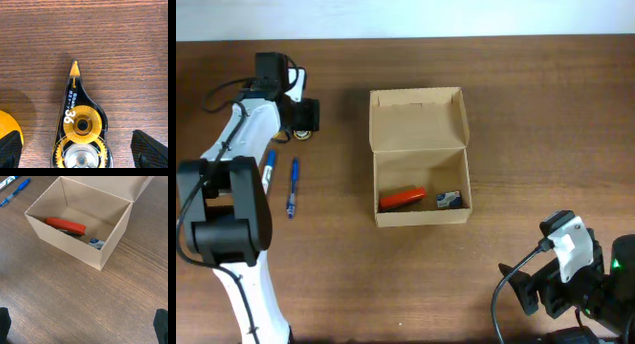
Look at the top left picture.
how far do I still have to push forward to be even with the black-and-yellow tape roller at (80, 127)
1.5 cm

